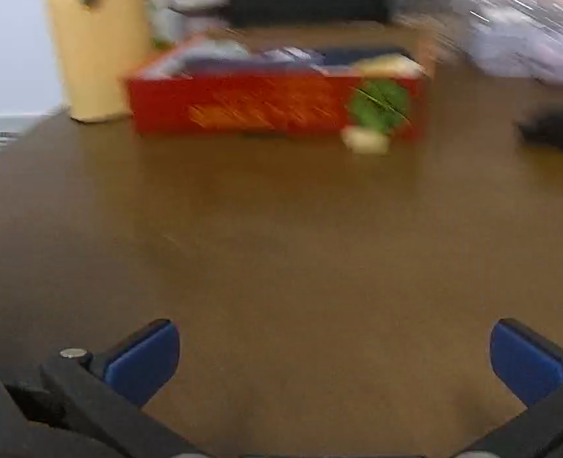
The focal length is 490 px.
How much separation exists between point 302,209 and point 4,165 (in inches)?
16.15

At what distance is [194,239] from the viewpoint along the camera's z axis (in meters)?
0.367

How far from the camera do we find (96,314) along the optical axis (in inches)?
12.23

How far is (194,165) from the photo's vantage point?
46.7 centimetres

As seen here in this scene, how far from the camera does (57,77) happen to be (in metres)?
1.102

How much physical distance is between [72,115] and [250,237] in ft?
1.363

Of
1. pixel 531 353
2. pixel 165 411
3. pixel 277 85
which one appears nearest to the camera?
pixel 531 353

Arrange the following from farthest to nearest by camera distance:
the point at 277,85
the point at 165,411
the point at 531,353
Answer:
the point at 277,85, the point at 165,411, the point at 531,353

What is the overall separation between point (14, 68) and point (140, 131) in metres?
0.874

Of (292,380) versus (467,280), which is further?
(467,280)

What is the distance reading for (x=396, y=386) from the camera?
0.783 ft

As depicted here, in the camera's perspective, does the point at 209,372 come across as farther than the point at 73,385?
Yes

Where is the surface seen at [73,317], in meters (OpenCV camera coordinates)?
(-0.142, 0.061, 0.310)

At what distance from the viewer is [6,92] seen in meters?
1.200

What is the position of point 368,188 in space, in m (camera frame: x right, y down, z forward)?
(0.071, -0.033, 0.397)

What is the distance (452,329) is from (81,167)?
417 mm

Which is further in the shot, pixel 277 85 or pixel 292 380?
pixel 277 85

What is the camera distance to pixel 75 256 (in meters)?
0.369

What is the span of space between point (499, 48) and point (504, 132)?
21.9cm

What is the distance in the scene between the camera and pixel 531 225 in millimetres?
329

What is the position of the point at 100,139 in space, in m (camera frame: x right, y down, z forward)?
(-0.221, -0.105, 0.560)

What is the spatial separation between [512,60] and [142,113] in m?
0.496

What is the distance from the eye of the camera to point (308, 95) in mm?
458
